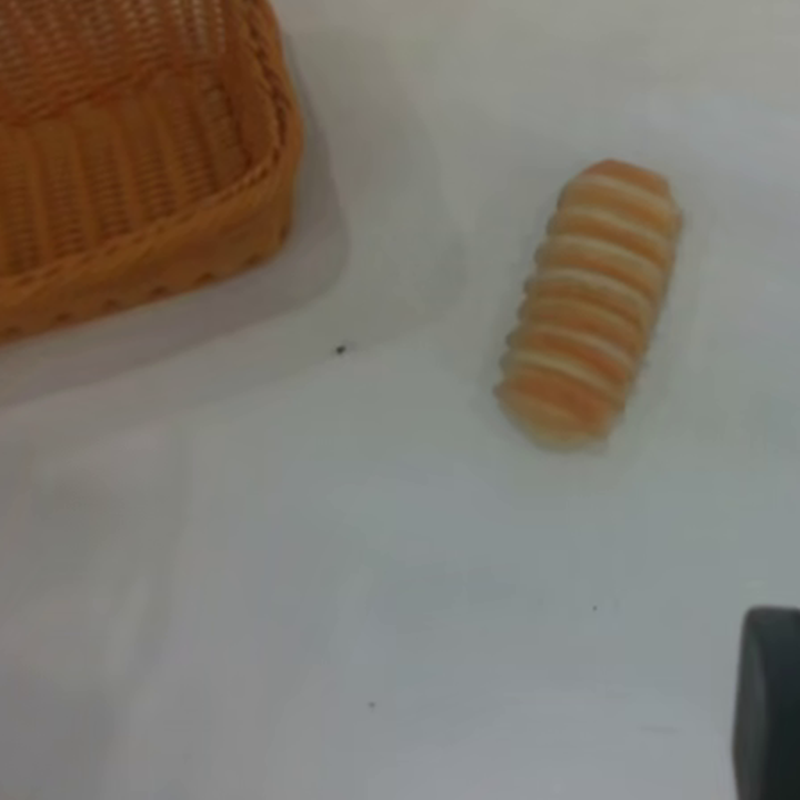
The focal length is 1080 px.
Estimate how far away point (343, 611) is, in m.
0.486
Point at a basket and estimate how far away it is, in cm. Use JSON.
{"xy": [120, 116], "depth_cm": 58.6}
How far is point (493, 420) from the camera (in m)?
0.519
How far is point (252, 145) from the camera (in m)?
0.543
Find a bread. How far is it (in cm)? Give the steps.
Pixel: (604, 263)
Opposite edges: (544, 444), (637, 166)
Size in the image = sqrt((637 - 544)^2 + (444 - 166)^2) = 293 px
Actual size: about 14.7 cm
Depth = focal length * actual size / size in the image = 1080 * 14.7 / 293 = 54.2 cm
